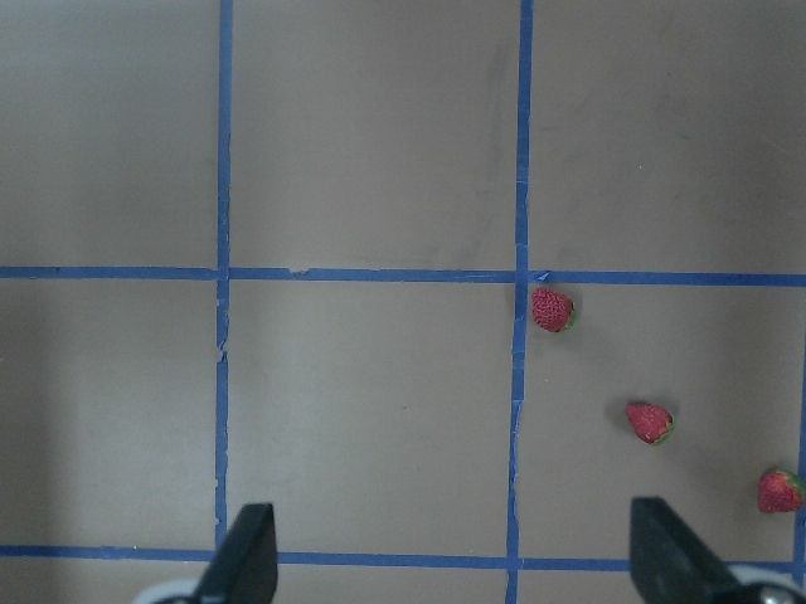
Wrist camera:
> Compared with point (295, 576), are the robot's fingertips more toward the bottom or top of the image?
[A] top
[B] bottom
[A]
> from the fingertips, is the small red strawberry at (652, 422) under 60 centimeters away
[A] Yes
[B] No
[A]
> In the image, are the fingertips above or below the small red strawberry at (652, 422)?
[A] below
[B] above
[A]
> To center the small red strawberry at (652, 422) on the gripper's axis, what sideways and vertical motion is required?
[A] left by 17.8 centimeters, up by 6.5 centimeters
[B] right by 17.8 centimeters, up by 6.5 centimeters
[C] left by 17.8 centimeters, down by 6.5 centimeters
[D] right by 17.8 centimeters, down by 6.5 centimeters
[D]
